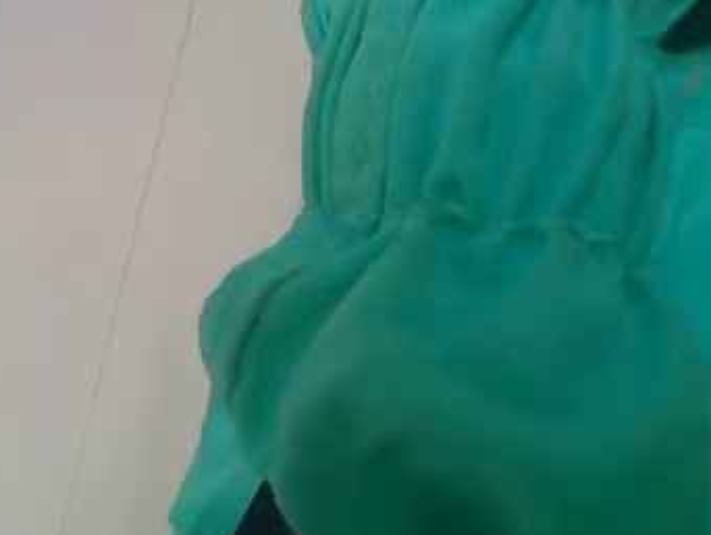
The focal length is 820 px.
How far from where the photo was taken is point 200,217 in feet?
1.069

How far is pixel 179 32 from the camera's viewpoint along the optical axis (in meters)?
0.404

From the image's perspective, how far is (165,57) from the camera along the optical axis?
0.396 metres

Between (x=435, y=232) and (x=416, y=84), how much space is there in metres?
0.018

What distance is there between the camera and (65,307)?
12.71 inches

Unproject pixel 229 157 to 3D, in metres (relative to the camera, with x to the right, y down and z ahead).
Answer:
(-0.052, -0.045, 0.341)

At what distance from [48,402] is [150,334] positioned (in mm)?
46

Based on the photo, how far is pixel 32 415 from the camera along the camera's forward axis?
0.297m

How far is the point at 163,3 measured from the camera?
42.4 centimetres

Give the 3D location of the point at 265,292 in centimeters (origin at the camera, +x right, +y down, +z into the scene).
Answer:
(-0.8, 0.2, 7.6)

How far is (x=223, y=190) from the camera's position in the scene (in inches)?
13.03

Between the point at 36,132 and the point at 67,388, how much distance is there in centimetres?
15.7

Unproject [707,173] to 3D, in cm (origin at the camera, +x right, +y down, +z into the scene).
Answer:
(9.0, -2.4, 21.3)

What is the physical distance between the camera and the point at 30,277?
13.42 inches

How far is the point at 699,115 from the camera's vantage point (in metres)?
0.221
